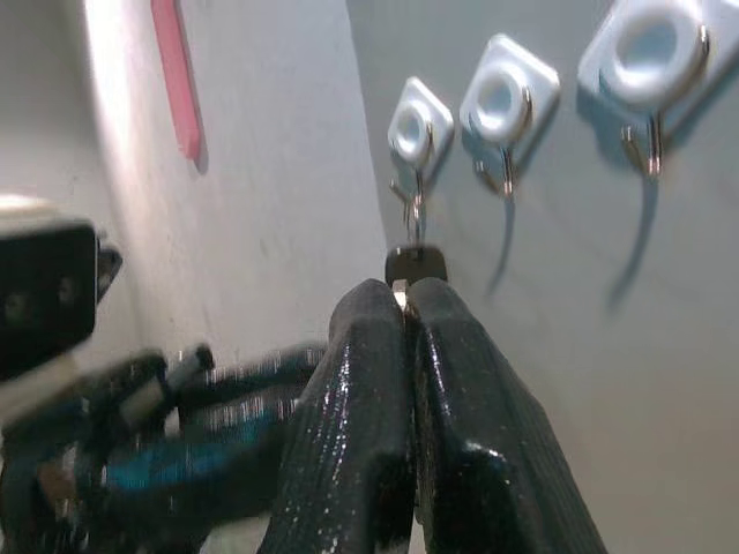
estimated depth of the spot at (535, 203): 19.8 cm
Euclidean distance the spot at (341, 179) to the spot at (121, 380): 24.7 cm
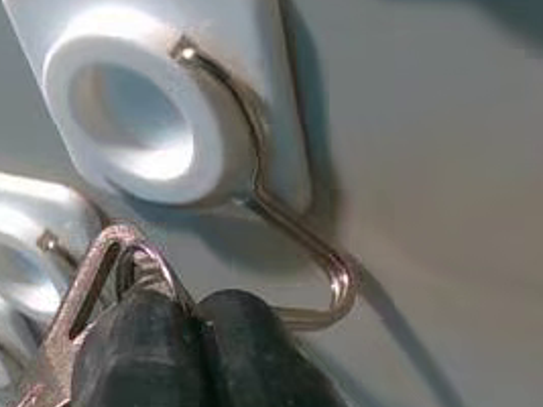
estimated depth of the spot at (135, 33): 10.5 cm
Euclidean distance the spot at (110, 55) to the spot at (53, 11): 1.1 cm
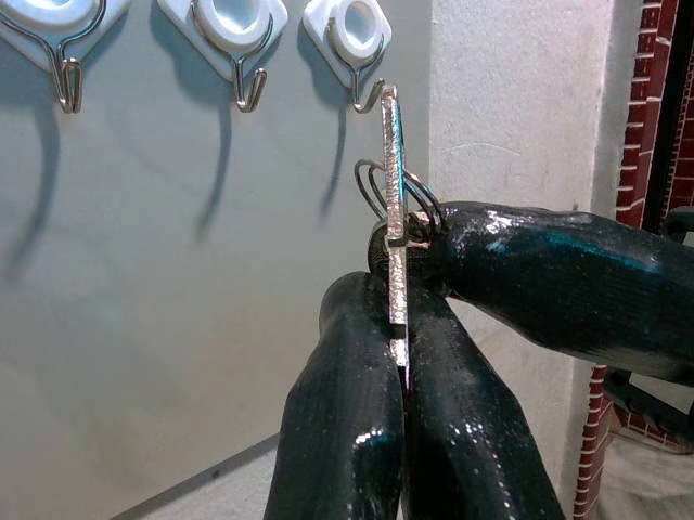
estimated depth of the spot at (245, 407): 21.0 cm
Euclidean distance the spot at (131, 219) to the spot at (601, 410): 56.8 cm
